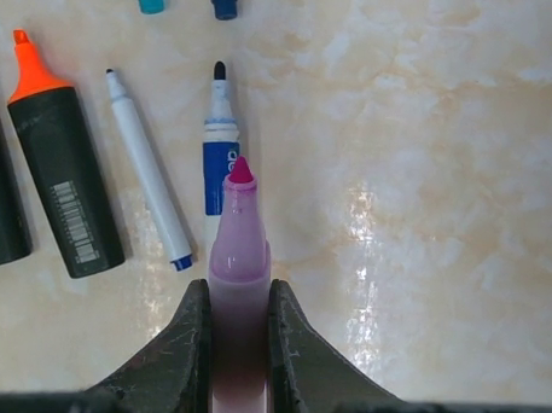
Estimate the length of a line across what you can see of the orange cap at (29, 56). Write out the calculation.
Real size ≈ 2.6 cm
Endpoints: (22, 30), (40, 92)
Size in pixels = √((40 - 22)² + (92 - 30)²) = 65 px
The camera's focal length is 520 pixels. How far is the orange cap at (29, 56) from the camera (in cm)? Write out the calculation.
Distance from the camera = focal length × real size / size in pixels = 520 × 2.6 / 65 = 20.8 cm
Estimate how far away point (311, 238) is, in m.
0.213
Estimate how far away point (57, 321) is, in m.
0.224
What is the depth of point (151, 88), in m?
0.212
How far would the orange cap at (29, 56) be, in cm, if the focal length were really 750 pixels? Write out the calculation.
Distance from the camera = focal length × real size / size in pixels = 750 × 2.6 / 65 = 30.0 cm
